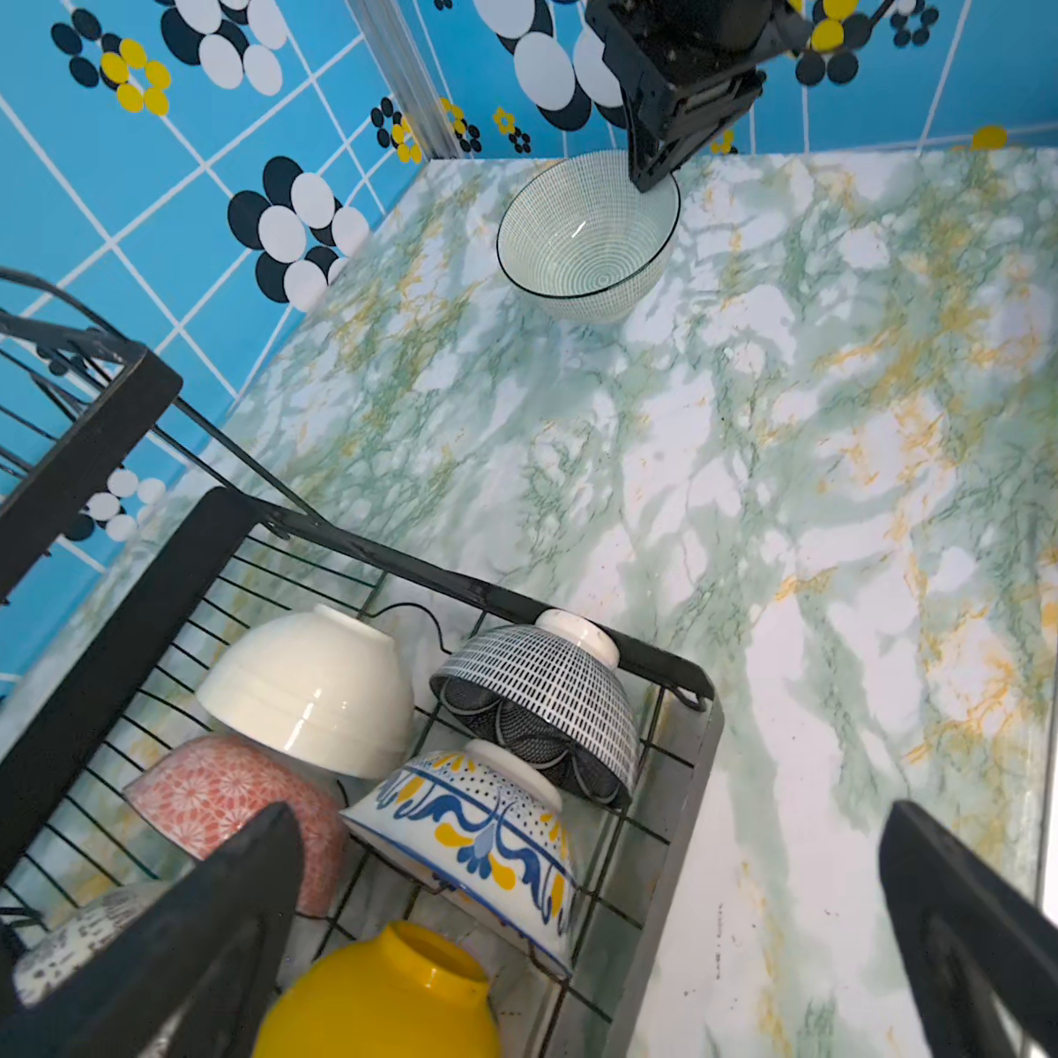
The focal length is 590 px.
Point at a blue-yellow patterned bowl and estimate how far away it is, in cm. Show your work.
Location: (458, 817)
Opposite edges: (455, 895), (537, 773)
Span in pixels = sqrt((537 - 455)**2 + (895 - 773)**2) = 147 px
Physical span ~ 6.0 cm
Distance from the camera = focal length * physical span / span in pixels = 590 * 6.0 / 147 = 24.1 cm
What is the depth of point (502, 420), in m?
0.502
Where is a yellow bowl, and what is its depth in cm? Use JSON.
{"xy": [394, 997], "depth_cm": 22.9}
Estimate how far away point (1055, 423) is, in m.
0.366
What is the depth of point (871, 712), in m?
0.316
